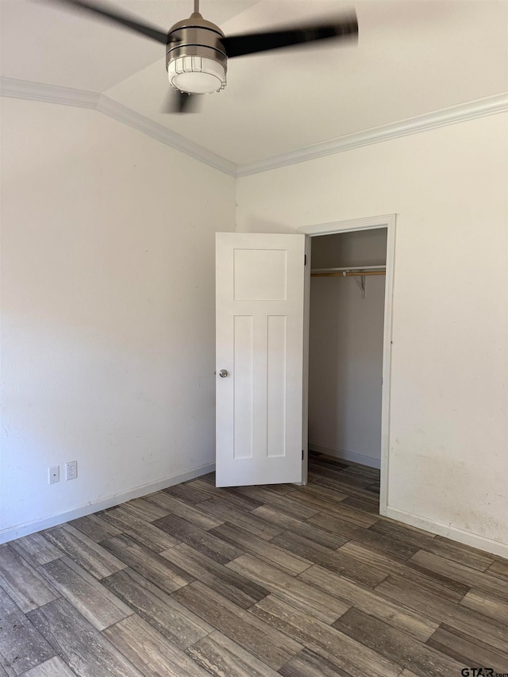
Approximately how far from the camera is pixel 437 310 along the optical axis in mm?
2840

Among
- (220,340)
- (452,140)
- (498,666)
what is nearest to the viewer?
(498,666)

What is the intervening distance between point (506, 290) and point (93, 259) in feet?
8.65

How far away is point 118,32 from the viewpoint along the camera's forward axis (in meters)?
2.15

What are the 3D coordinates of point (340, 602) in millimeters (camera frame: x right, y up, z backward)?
(434, -1319, -2199)

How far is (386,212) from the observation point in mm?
3070

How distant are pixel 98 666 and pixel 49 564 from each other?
0.87 m

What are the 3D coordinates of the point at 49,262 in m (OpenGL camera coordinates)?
(-1.31, 0.49, -2.82)

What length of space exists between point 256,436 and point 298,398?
18.0 inches

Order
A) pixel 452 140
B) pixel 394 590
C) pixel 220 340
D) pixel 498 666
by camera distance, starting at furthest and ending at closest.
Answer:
1. pixel 220 340
2. pixel 452 140
3. pixel 394 590
4. pixel 498 666

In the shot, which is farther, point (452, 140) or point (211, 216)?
point (211, 216)

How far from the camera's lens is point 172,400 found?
3.60 m

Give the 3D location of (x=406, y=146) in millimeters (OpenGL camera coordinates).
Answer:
(1017, 1286, -2949)

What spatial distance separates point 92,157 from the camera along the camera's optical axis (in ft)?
9.84

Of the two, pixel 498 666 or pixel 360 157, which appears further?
pixel 360 157

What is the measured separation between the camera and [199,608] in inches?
84.4

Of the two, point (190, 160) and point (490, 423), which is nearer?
point (490, 423)

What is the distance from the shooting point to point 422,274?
2.90 m

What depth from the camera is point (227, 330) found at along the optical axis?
138 inches

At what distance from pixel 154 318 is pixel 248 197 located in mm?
1453

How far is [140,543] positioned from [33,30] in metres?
2.84

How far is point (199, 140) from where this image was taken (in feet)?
11.4

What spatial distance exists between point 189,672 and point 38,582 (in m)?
1.05
